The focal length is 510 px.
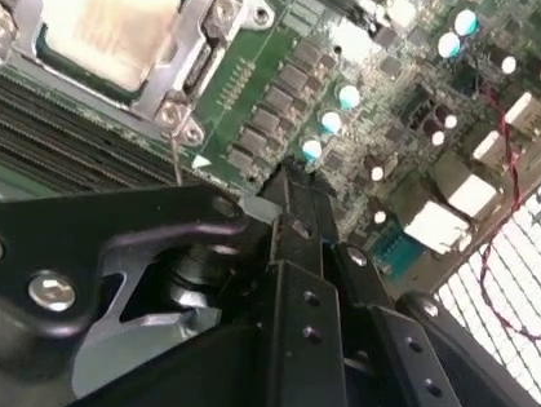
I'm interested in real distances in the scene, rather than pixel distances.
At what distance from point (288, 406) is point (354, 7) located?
16.1cm

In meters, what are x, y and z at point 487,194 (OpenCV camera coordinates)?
(0.085, -0.003, 0.203)

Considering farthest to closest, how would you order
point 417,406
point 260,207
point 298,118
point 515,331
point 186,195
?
point 298,118, point 515,331, point 260,207, point 186,195, point 417,406

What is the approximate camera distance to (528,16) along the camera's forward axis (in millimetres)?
196

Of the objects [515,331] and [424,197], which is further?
[424,197]

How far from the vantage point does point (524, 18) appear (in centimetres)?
19.7

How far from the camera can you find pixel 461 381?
101 mm

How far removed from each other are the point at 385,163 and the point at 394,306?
12.3cm

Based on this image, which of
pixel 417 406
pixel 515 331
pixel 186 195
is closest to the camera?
pixel 417 406

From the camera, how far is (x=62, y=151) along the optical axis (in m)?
0.22

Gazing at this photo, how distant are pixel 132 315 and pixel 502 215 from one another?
0.514 ft

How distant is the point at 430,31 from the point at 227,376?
16.8 cm

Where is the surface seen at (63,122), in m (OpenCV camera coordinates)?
(-0.085, -0.034, 0.211)

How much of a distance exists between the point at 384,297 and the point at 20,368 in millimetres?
73

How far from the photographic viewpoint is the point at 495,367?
103mm

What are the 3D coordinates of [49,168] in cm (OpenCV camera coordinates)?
(-9.6, -1.5, 22.2)

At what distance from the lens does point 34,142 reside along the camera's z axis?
8.48 inches

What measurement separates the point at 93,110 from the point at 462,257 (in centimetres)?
16.3

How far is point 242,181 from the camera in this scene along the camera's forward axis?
229mm

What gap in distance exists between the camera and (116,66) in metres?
0.20

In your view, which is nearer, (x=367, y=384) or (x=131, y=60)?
(x=367, y=384)

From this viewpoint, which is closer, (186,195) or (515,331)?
(186,195)

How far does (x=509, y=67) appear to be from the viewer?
19.4 cm
